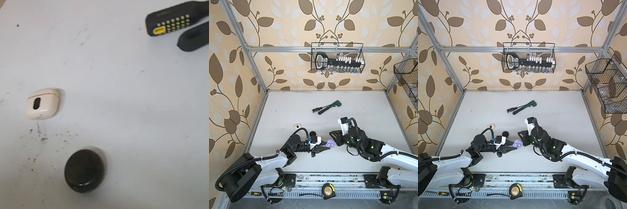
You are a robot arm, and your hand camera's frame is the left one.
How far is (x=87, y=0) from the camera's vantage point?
0.508m

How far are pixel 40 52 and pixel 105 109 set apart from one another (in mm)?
197

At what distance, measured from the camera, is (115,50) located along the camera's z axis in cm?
41.0

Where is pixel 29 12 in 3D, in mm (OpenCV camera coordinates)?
(-168, -188, 575)

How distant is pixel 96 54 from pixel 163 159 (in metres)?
0.195

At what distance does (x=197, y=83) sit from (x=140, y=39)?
0.366 feet

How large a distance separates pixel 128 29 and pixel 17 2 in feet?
1.107

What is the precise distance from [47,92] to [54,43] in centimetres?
12.9

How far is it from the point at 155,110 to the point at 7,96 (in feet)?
0.863

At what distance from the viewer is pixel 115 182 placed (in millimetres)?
298

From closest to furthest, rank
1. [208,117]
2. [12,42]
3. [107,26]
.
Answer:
[208,117], [107,26], [12,42]

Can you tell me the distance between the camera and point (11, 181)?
0.350 metres

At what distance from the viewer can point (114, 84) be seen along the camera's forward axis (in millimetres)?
374

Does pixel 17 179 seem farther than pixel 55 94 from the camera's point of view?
No

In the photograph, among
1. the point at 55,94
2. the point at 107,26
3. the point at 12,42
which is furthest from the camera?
the point at 12,42

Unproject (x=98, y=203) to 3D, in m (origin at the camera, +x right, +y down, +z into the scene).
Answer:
(-0.008, 0.105, 0.291)

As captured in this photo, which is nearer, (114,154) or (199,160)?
(199,160)

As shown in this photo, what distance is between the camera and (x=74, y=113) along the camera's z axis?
0.374 metres

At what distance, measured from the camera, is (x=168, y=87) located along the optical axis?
0.341 m

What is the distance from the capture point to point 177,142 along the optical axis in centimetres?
29.9

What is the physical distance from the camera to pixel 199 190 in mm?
266

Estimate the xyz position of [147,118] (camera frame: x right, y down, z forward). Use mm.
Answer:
(48, 17, 328)

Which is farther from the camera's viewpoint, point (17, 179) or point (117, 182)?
point (17, 179)
